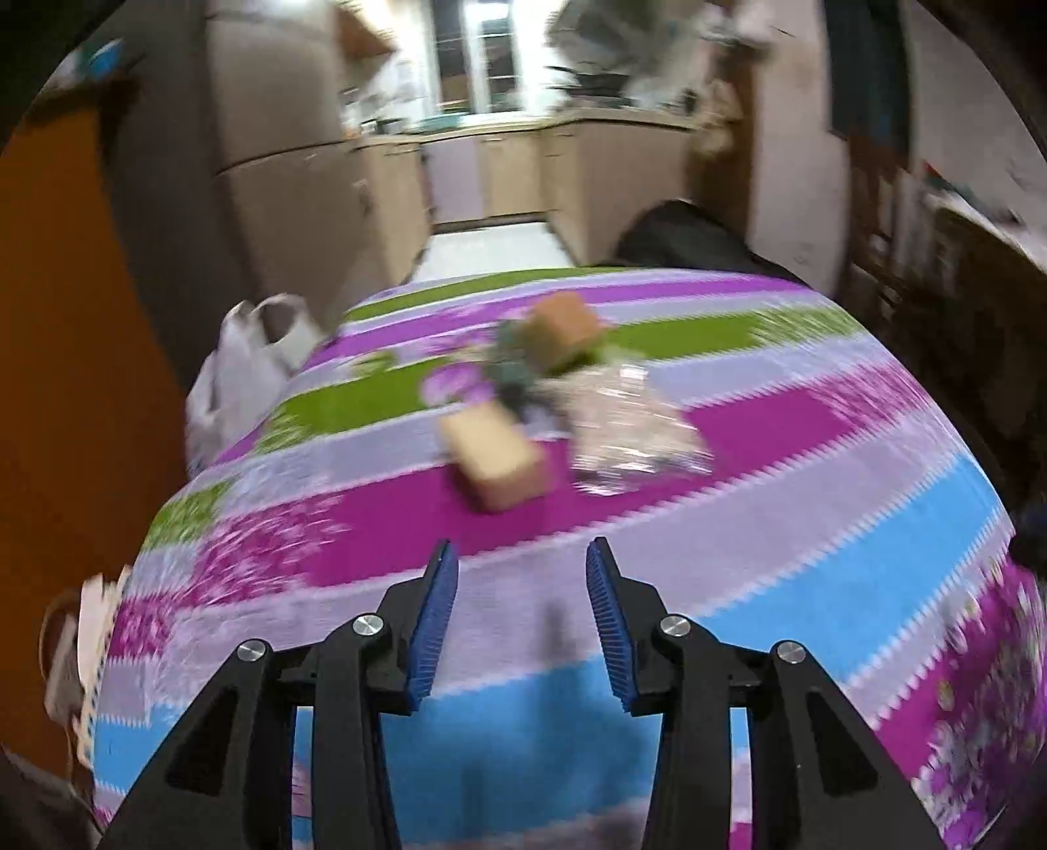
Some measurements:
Operator: Before I pick it up, is the yellow sponge near (507, 470) wider than 15 mm? (Y/N)
Robot: Y
Operator: Give the true size of the yellow sponge near (507, 470) along its longest axis. Reply in plain English.
Robot: Best guess, 56 mm.
Operator: please estimate depth for the yellow sponge near (507, 470)
Reply in plain English.
Robot: Around 176 mm.
